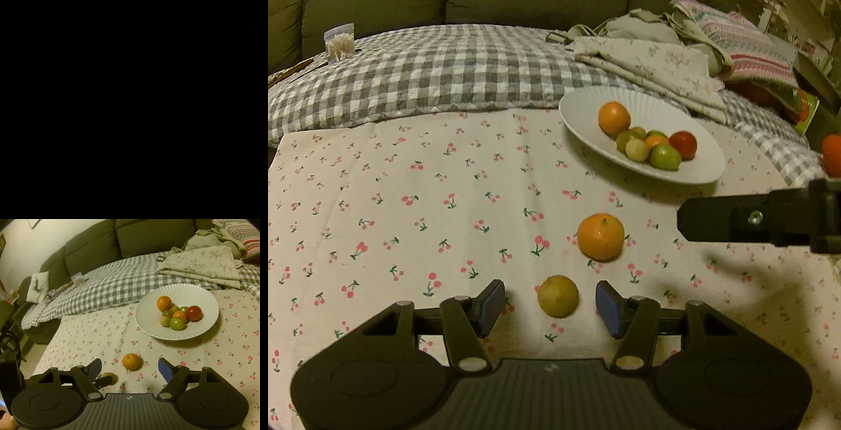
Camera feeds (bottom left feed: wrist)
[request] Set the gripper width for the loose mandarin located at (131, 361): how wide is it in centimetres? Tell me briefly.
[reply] Somewhere near 3.5 cm.
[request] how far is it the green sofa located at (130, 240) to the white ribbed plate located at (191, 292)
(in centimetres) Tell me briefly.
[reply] About 68.2 cm apart.
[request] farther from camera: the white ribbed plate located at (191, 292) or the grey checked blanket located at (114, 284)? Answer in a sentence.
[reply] It would be the grey checked blanket.
